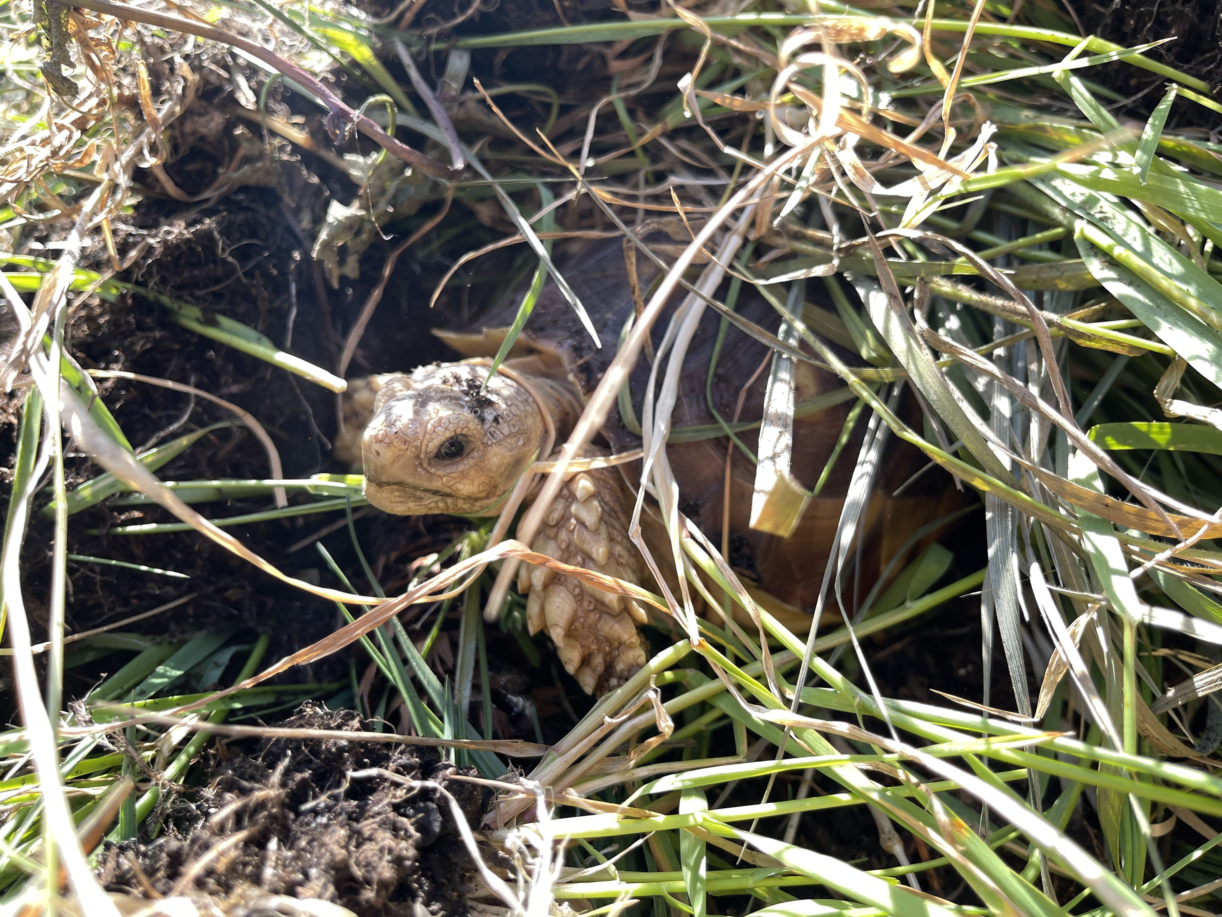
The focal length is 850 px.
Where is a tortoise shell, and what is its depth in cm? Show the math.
Location: (729, 400)
Edge pixels: (523, 283), (897, 550)
Span in pixels = sqrt((897 - 523)**2 + (550 - 283)**2) = 460 px
Real span ~ 7.5 cm
Depth = focal length * real span / span in pixels = 850 * 7.5 / 460 = 13.9 cm
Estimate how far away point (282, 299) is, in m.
0.146
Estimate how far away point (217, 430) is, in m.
0.140
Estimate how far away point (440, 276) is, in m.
0.164
